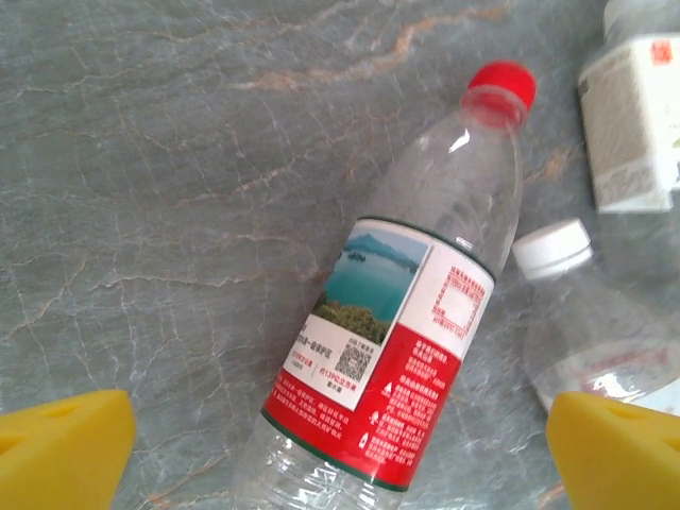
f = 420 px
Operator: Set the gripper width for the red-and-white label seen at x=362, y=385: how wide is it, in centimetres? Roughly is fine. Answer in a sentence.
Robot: For the red-and-white label seen at x=362, y=385, the width is 6 centimetres.
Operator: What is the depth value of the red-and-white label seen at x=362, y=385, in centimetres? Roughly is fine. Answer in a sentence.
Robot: The camera is separated from the red-and-white label seen at x=362, y=385 by 15 centimetres.
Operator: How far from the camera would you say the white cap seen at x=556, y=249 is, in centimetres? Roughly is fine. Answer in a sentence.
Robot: From the viewpoint of this photo, the white cap seen at x=556, y=249 is 19 centimetres away.
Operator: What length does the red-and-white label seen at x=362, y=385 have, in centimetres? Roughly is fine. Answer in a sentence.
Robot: From one end to the other, the red-and-white label seen at x=362, y=385 is roughly 9 centimetres.
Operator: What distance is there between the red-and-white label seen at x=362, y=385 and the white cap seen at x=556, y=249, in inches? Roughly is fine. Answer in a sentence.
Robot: The red-and-white label seen at x=362, y=385 and the white cap seen at x=556, y=249 are 4 inches apart.
